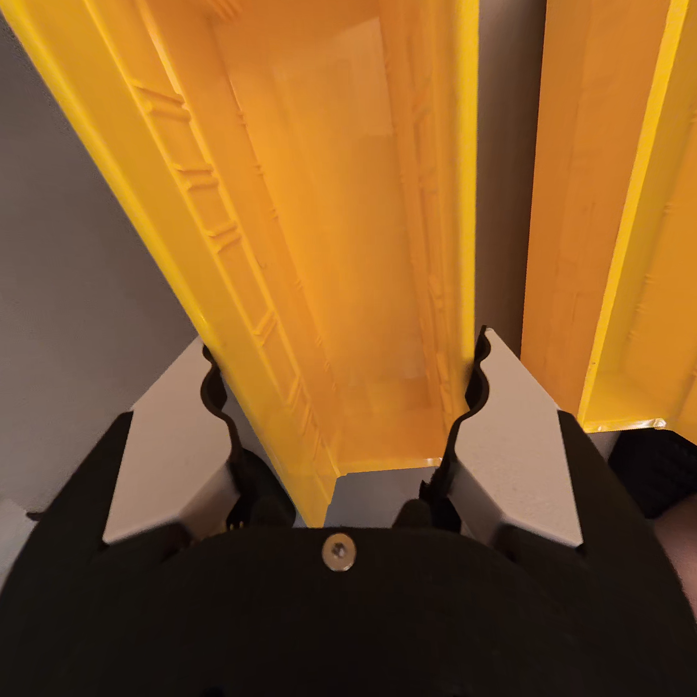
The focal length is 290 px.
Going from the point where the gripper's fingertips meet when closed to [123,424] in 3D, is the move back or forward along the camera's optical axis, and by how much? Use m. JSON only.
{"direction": "back", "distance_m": 0.073}

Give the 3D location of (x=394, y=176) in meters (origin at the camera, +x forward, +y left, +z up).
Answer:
(0.172, -0.027, 0.101)

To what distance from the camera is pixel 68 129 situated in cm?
18.8

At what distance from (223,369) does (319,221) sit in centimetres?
11.8

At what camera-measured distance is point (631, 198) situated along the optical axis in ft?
0.328

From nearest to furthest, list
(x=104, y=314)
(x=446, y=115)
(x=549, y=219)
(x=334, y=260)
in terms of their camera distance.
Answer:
(x=446, y=115) < (x=549, y=219) < (x=334, y=260) < (x=104, y=314)

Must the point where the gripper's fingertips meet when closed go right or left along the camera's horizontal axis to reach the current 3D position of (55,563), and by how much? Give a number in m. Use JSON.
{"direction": "left", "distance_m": 0.052}

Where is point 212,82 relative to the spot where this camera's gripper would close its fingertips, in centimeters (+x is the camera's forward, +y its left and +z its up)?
(-1.8, 6.2, 10.8)

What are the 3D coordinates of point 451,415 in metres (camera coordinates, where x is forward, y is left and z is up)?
(0.149, -0.052, -0.034)

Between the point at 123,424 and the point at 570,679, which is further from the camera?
the point at 123,424

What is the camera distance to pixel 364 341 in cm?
23.2

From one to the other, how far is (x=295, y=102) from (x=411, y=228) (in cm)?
9.1

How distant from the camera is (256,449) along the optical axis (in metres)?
0.351

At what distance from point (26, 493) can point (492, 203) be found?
713 mm

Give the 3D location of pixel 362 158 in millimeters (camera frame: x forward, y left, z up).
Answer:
(169, -8, 110)

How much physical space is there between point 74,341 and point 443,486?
1.166 feet

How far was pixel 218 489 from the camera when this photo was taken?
6.7 cm

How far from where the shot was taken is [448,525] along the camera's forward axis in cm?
21.7

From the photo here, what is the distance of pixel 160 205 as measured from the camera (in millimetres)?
99

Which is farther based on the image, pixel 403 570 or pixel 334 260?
pixel 334 260

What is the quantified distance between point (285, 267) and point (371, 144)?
8.6cm

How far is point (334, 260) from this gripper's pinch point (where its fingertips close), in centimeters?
6.8

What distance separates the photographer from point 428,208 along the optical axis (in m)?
0.124

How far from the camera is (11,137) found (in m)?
0.193

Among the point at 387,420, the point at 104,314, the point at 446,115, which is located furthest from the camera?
the point at 104,314

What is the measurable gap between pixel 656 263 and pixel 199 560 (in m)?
0.293

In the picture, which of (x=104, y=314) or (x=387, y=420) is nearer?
(x=387, y=420)
